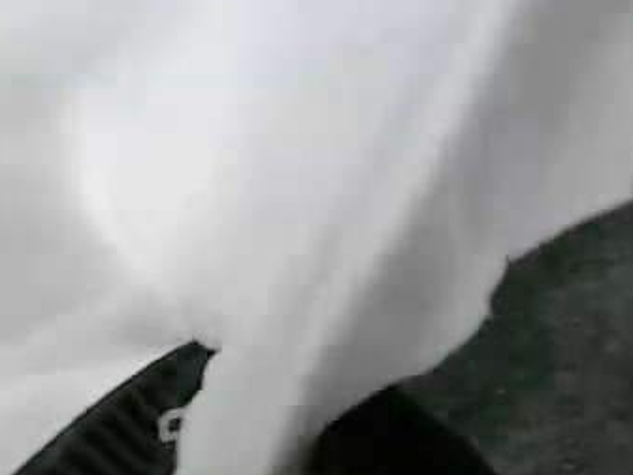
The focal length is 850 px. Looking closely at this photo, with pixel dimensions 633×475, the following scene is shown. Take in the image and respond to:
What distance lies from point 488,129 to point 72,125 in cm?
5.5

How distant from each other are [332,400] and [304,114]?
4.1 centimetres

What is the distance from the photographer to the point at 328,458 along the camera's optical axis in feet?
0.35

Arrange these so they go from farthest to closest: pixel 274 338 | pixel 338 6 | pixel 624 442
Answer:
pixel 624 442 > pixel 274 338 > pixel 338 6

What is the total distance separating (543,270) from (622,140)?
24mm

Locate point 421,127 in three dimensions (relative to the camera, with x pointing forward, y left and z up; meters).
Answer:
(0.105, -0.013, 0.014)

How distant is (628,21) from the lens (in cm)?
9.9

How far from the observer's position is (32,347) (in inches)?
5.24

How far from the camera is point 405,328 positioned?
12.1 cm

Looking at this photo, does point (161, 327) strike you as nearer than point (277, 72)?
No

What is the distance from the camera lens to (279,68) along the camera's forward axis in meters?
0.11

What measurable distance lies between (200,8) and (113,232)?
0.120 ft

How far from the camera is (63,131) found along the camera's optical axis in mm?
115

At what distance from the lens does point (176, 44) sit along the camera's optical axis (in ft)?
0.35

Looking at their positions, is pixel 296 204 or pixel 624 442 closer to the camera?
pixel 296 204

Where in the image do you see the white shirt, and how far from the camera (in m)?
[102,85], 0.111 m

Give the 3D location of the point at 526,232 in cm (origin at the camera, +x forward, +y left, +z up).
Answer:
(11.7, -2.9, 0.1)

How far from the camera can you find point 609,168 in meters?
0.11
